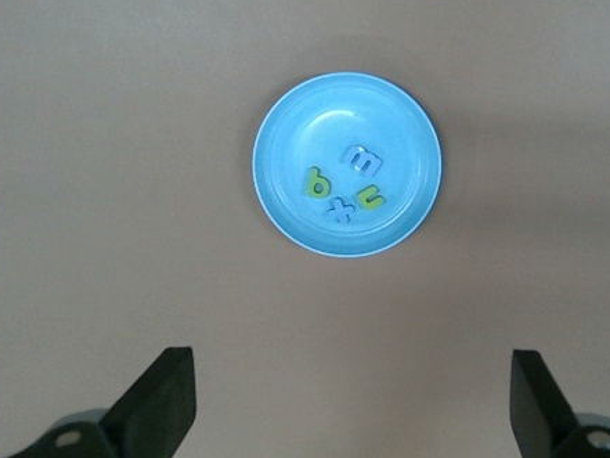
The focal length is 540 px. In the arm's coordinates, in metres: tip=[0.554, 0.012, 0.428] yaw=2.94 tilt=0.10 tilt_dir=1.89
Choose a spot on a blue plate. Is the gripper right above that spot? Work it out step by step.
Blue plate: pixel (346, 154)
Spot straight below the gripper: (357, 166)
Offset right in the picture ≈ -0.011 m
Offset up in the picture ≈ 0.014 m
Picture right, in the arm's axes = (cos(yaw), sin(yaw)) = (cos(2.94), sin(2.94)) = (-0.980, 0.200)
Picture up, in the arm's axes = (-sin(yaw), cos(yaw)) = (-0.200, -0.980)
Move = offset right · picture right + offset up · picture up = -0.011 · (-0.980, 0.200) + 0.014 · (-0.200, -0.980) = (0.008, -0.016) m
New position = tip + move = (0.554, 0.012) + (0.008, -0.016) = (0.562, -0.004) m
Distance to move = √(0.008² + (-0.016)²) = 0.018 m
Lined up (within 0.02 m)? 0.018 < 0.02, so yes
